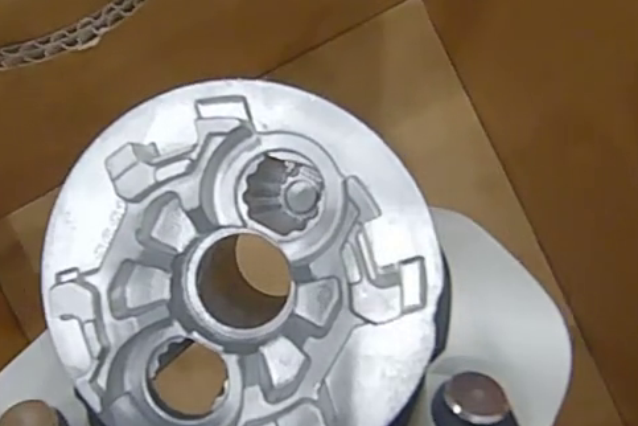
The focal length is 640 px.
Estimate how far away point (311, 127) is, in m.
0.090
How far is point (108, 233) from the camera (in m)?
0.091
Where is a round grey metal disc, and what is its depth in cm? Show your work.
Location: (196, 170)
Endpoints: (46, 230), (435, 327)
Size in the image = sqrt((435 - 46)**2 + (327 - 230)**2) = 401 px
Actual size ~ 5.7 cm
Depth = focal length * actual size / size in the image = 640 * 5.7 / 401 = 9.1 cm
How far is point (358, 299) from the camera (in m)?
0.088
